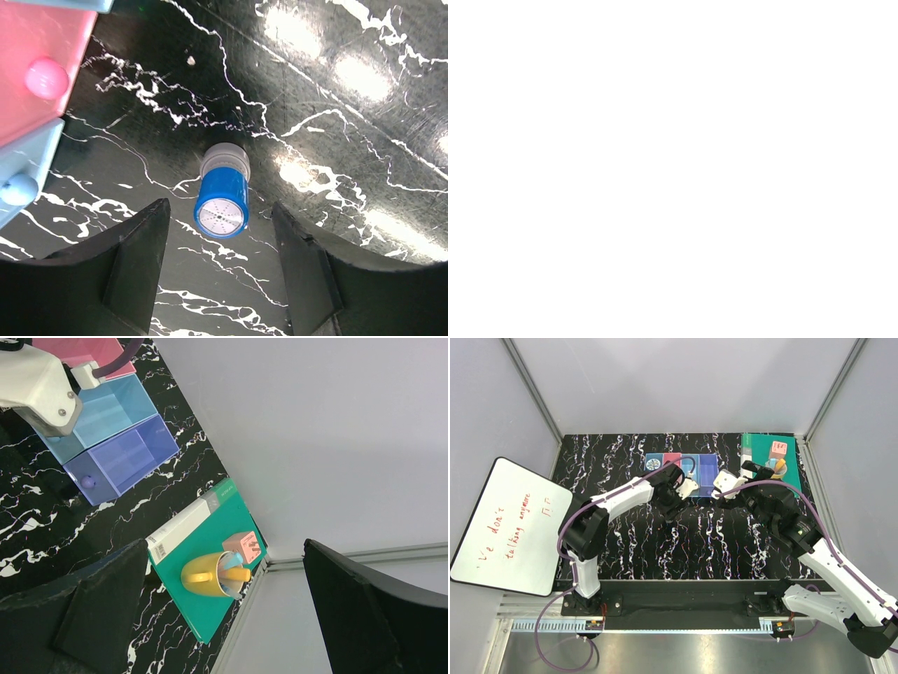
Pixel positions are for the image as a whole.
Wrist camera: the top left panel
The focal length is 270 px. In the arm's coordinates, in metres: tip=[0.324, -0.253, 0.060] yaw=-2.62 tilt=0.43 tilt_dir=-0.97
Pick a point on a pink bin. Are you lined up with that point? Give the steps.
Pink bin: at (35, 42)
Spot straight below the gripper: (221, 206)
Gap right in the picture ≈ -0.081 m
Gap up in the picture ≈ 0.080 m
Picture right, in the arm's axes = (cos(yaw), sin(yaw)) = (cos(-2.62), sin(-2.62)) = (-0.867, -0.498)
Picture up, in the arm's axes = (-sin(yaw), cos(yaw)) = (0.498, -0.867)
Move = gap right · picture right + gap up · picture up = -0.081 · (-0.867, -0.498) + 0.080 · (0.498, -0.867) = (0.110, -0.029) m
New position = tip + move = (0.324, -0.253) + (0.110, -0.029) = (0.434, -0.282) m
Length of the move = √(0.110² + (-0.029)²) = 0.114 m
Lined up (within 0.02 m)? 0.114 ≥ 0.02, so no
